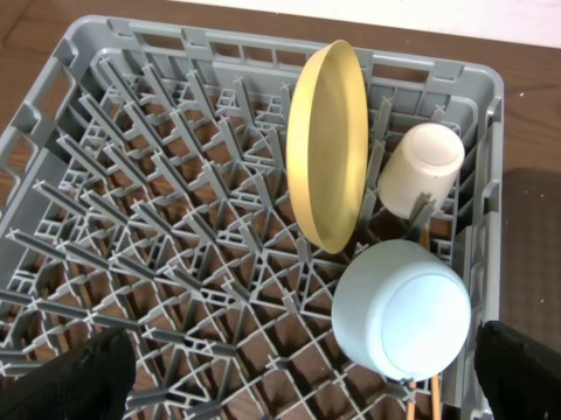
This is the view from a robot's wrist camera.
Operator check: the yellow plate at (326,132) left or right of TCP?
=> Confirmed: right.
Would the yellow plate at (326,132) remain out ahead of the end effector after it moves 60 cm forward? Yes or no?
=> no
